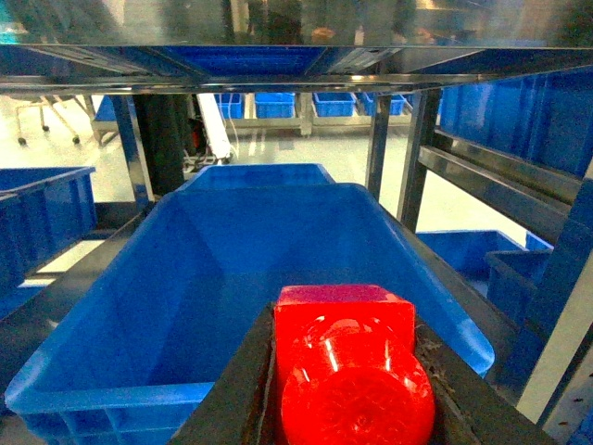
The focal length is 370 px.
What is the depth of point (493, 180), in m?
0.665
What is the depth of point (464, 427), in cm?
6.4
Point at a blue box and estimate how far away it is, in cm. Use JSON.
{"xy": [171, 308], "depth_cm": 54.1}
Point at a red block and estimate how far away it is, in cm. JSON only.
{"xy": [355, 385], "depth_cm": 6.6}
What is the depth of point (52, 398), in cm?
22.9
